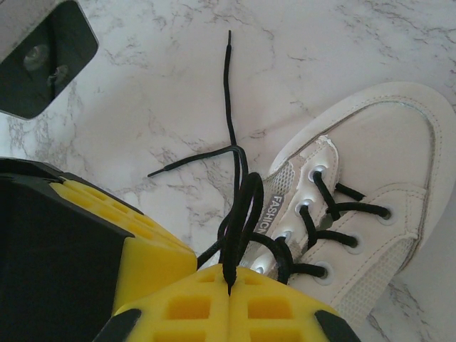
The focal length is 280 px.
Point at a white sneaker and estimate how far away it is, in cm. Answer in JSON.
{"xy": [383, 142], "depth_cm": 17.9}
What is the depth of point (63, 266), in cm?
7.9
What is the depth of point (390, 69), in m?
0.20
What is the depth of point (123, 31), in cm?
32.5
